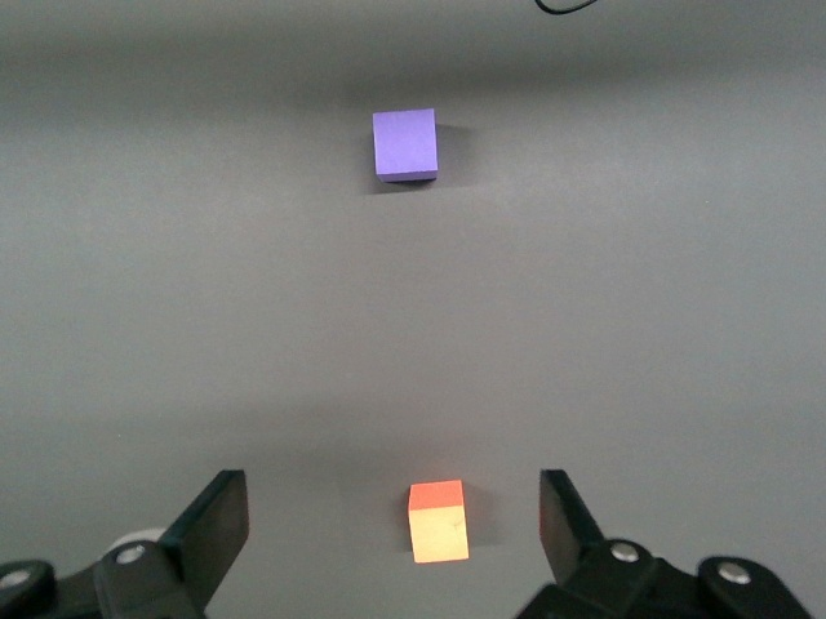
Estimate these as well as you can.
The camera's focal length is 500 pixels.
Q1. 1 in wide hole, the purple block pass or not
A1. nope

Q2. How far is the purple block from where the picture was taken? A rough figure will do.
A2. 19 in

